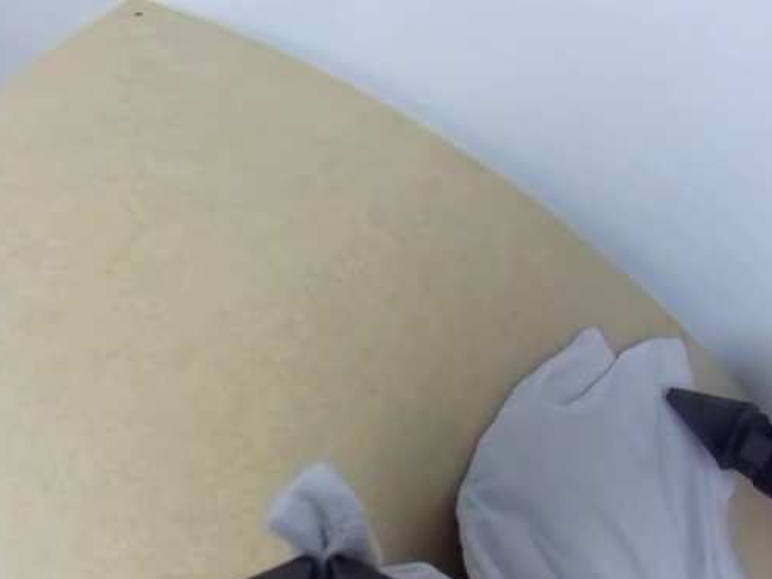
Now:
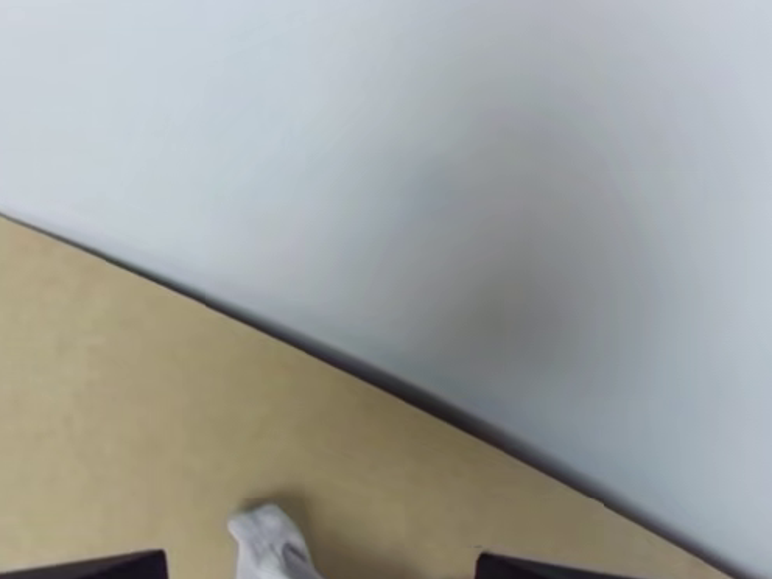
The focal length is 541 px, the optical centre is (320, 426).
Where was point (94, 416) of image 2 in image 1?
[230, 87]
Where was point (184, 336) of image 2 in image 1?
[285, 69]
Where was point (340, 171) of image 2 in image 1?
out of view
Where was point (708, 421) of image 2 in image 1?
[644, 162]
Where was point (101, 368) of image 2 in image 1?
[235, 71]
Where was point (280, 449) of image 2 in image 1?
[342, 123]
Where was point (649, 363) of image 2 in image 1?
[583, 102]
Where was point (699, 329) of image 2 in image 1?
[608, 72]
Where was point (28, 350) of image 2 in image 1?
[190, 58]
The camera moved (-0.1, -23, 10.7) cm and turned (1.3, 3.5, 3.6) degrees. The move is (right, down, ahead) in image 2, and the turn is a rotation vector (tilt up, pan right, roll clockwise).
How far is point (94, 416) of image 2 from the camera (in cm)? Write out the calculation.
In image 1: (230, 87)
Lens distortion: too large to triangulate
Depth ≈ 22.5 cm
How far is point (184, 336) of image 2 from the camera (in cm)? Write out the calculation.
In image 1: (285, 69)
Lens distortion: too large to triangulate
Depth ≈ 25.5 cm
